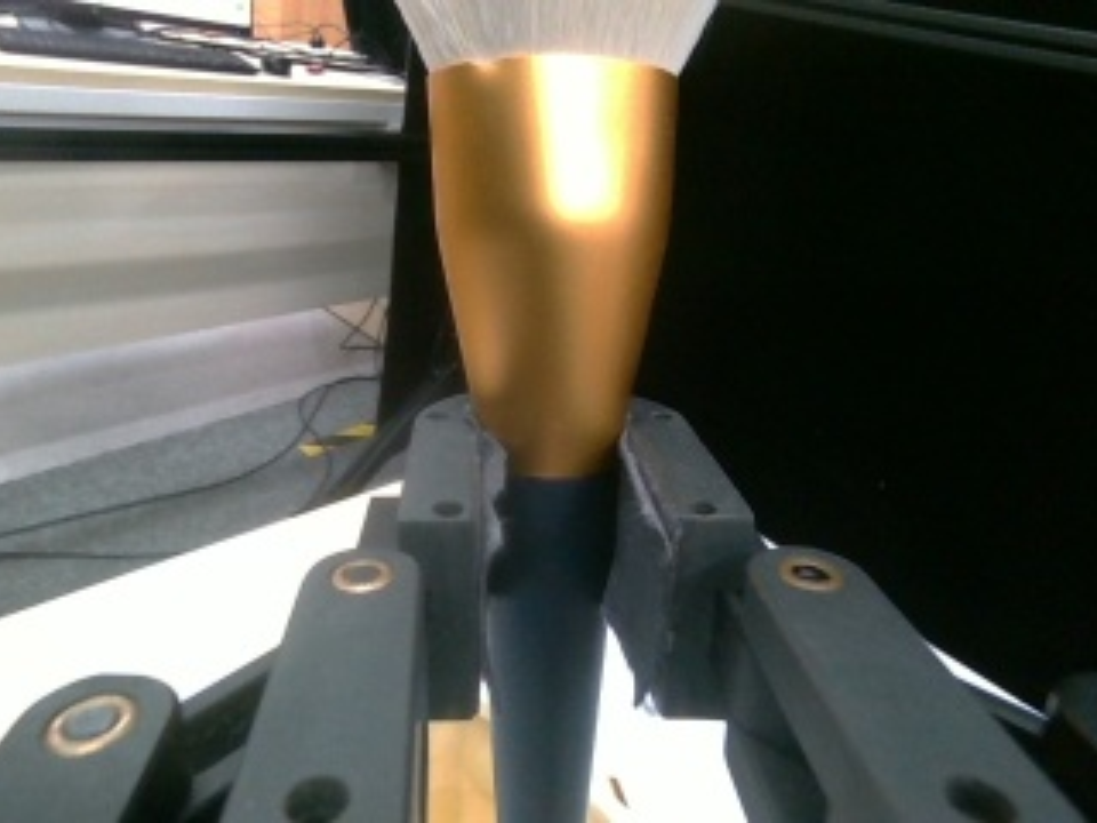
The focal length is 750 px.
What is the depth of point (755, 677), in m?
0.07
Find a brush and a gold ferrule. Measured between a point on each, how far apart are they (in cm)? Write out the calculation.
Brush: at (550, 70), depth ≈ 7.6 cm
Gold ferrule: at (550, 125), depth ≈ 7.7 cm
Difference in the image plane ≈ 0.5 cm
Depth difference = 7.7 - 7.6 = 0.1 cm
Distance = √(difference in the image plane² + depth difference²) = √(0.5² + 0.1²) = 0.5 cm
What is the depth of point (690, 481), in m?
0.08
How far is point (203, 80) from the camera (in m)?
1.25
